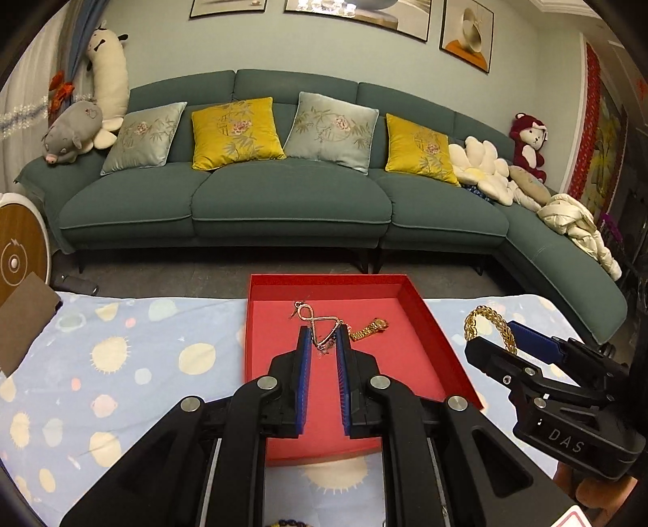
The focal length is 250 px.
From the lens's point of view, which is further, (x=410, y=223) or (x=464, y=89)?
(x=464, y=89)

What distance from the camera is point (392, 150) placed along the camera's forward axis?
1.153m

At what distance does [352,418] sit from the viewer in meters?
0.065

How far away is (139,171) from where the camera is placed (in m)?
0.825

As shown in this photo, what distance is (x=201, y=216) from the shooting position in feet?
2.449

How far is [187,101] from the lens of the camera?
99.5 cm

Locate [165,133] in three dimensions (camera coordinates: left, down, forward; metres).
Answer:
(0.760, -0.662, 0.881)

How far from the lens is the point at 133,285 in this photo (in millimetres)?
841

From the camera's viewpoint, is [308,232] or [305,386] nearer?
[305,386]

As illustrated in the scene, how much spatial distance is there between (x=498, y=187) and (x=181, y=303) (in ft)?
5.207

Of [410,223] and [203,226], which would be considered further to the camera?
[410,223]

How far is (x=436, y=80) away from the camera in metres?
1.213

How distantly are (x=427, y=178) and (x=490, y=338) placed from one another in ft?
3.200

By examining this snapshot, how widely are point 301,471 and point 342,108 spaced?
4.357 ft

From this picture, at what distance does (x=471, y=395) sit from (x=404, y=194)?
2.796ft

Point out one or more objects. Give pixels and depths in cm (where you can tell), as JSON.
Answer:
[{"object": "red tray", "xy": [432, 326], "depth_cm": 31.4}, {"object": "watch", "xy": [371, 329], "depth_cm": 34.2}, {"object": "thin silver necklace", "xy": [314, 320]}, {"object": "bangle", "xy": [484, 314]}]

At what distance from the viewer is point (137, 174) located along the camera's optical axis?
0.796 meters

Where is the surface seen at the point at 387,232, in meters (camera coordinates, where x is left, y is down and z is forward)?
(-0.237, -0.151, 0.928)
